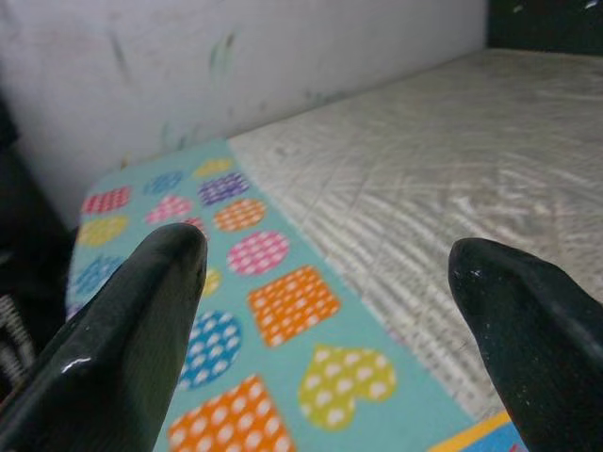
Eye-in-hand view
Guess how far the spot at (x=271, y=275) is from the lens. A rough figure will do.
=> 0.69 m
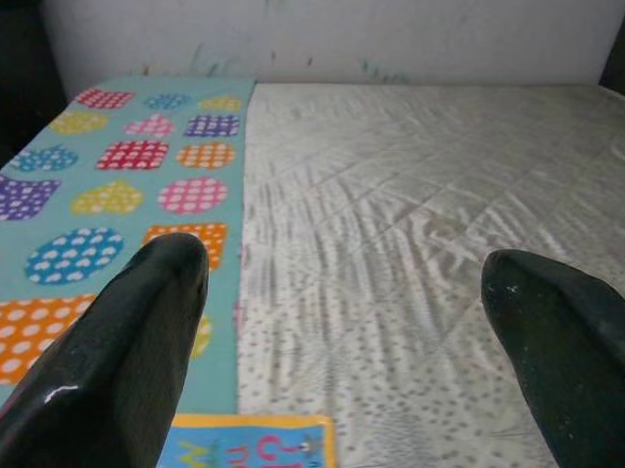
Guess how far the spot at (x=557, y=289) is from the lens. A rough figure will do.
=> 0.08 m
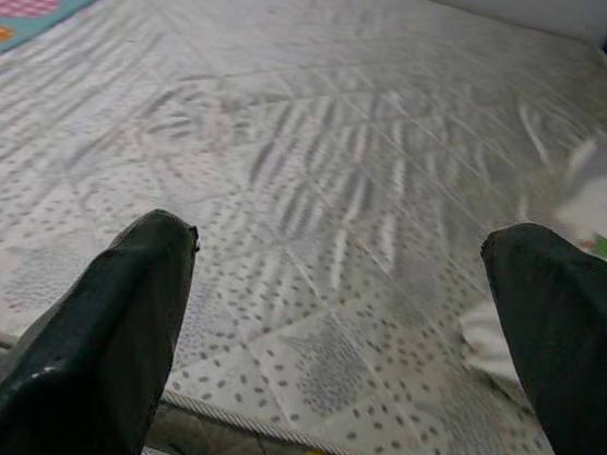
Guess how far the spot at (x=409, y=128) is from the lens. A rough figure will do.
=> 0.78 m
